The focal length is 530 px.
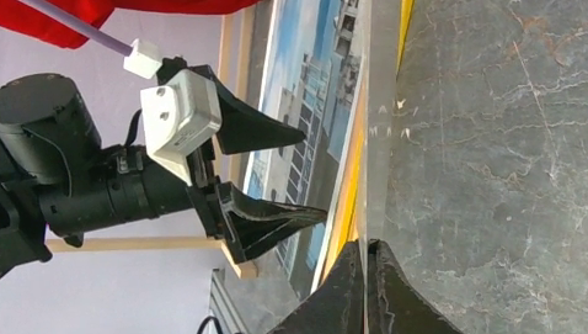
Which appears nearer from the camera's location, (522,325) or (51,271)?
(522,325)

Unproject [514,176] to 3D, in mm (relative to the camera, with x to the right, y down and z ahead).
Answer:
(120, 5, 275)

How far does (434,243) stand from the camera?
0.34m

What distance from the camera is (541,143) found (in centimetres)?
25.7

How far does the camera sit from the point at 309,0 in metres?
0.58

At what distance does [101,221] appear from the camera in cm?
41.8

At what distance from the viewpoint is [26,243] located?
0.41 m

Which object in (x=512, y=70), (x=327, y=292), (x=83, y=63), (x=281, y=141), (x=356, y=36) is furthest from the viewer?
(x=83, y=63)

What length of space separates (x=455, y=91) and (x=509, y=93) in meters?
0.05

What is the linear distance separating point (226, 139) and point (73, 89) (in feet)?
0.44

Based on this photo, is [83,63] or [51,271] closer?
[83,63]

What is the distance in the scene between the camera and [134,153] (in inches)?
16.18

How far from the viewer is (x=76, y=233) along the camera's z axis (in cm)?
43.2

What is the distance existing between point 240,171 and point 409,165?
1.551 ft

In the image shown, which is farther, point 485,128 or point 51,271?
point 51,271

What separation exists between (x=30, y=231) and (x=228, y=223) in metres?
0.15

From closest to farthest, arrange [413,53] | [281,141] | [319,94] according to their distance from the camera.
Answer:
[413,53]
[281,141]
[319,94]

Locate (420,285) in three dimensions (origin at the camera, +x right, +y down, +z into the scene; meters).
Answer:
(0.087, 0.081, 0.355)

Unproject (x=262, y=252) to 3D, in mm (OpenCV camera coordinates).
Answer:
(-25, 71, 450)

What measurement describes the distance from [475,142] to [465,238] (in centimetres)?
5.9

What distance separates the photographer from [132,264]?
3.118 ft

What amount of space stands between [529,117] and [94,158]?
298mm

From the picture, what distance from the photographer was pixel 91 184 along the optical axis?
0.41 m
